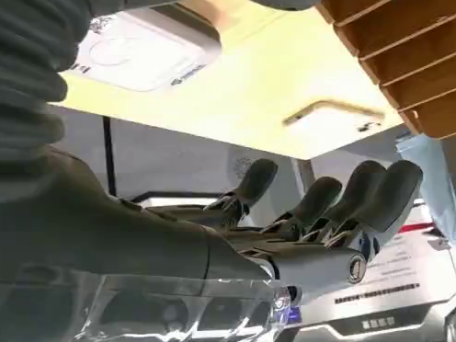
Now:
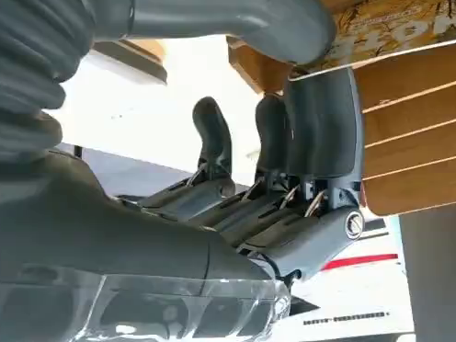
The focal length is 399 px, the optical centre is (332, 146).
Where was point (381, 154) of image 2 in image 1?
[434, 77]
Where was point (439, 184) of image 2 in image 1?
out of view
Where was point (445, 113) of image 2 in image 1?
out of view
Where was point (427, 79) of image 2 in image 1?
out of view
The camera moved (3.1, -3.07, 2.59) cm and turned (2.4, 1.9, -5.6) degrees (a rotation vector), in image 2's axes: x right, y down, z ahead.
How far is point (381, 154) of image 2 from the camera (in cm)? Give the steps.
In image 1: (434, 77)
Lens distortion: small
Without the rotation = (434, 77) rotated by (-2.4, -1.9, 5.6) degrees = (425, 104)
Parallax in y = 104 − 154 = -50 px
Pixels from centre = 104 − 146 = -42 px
Depth = (focal length × move down − pixels from centre × move ahead) ÷ parallax = (399 × (-3.07) − (-42) × 2.59) ÷ (-50) = (-1224.93 − (-108.78)) ÷ (-50) = -1116.15 ÷ (-50) = 22.3 cm
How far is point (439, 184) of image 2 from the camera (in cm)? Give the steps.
In image 1: out of view, so can't triangulate
Estimated depth ≈ 23.0 cm
